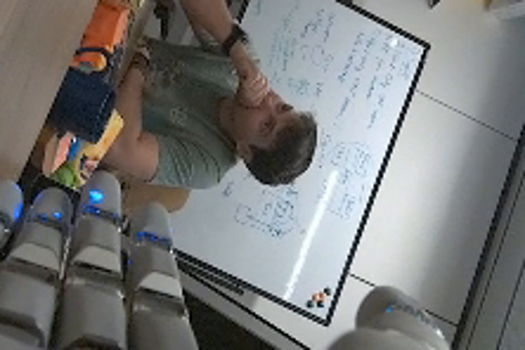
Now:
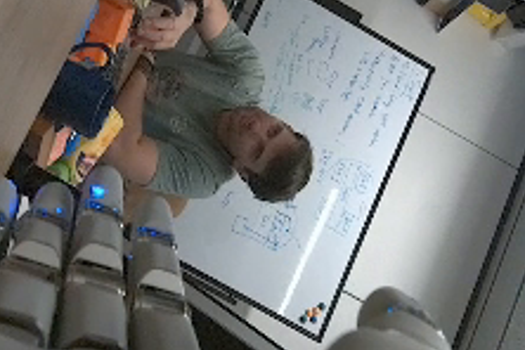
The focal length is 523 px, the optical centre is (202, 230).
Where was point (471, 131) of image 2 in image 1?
[470, 106]
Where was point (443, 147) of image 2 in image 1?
[442, 124]
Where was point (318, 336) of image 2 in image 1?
[325, 321]
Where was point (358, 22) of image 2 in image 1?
[351, 3]
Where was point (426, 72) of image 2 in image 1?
[422, 49]
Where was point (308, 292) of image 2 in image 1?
[313, 277]
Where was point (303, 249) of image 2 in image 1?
[306, 234]
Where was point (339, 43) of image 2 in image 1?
[333, 26]
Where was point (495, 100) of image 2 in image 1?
[491, 73]
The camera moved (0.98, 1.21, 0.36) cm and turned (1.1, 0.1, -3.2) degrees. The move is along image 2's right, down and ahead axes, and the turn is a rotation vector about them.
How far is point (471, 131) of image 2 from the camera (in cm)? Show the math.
In image 1: (470, 106)
Lens distortion: small, but non-square pixels can throw off triangulation
Depth ≈ 261.4 cm
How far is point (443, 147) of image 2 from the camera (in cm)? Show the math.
In image 1: (442, 124)
Lens distortion: small, but non-square pixels can throw off triangulation
Depth ≈ 259.4 cm
